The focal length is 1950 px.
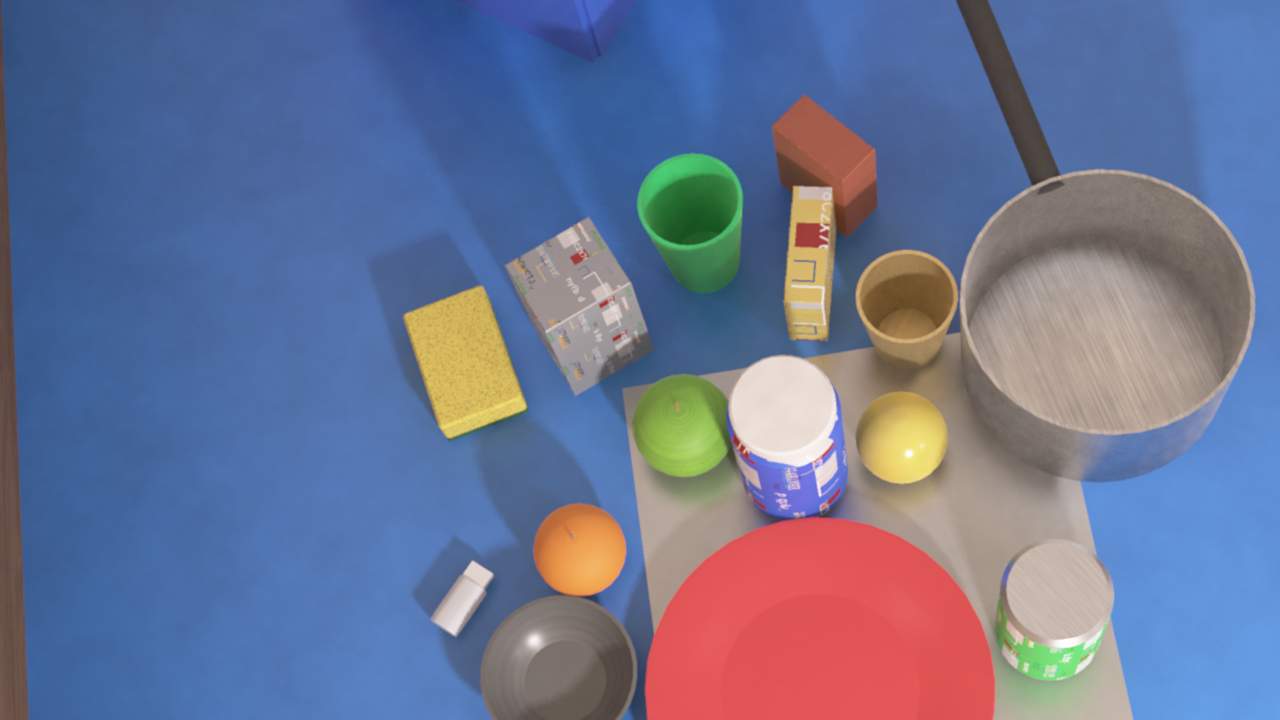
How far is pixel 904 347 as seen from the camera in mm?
1412

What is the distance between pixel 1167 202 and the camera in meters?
1.40

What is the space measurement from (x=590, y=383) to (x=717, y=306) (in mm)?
116

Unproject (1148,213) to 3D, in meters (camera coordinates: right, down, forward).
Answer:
(0.371, -0.107, 1.426)

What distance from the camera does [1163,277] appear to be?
1.47m

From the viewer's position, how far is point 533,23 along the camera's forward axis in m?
1.61

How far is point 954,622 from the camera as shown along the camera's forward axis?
4.546 feet

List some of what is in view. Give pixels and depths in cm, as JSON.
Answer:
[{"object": "jar", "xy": [788, 437], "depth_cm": 130.8}, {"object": "plug", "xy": [462, 599], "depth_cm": 144.0}]

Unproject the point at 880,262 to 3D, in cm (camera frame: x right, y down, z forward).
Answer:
(17.6, -7.1, 142.6)

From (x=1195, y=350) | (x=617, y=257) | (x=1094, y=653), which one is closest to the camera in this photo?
(x=1094, y=653)

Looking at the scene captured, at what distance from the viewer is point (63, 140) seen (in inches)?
65.09

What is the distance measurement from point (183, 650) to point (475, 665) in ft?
0.74

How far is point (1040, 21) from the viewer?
157.1 cm

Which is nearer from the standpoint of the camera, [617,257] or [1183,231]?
[1183,231]

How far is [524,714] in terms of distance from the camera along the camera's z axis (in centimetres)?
141.1

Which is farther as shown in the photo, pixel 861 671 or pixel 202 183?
pixel 202 183

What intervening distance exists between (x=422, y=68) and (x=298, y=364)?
0.905 feet

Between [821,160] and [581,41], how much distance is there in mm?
257
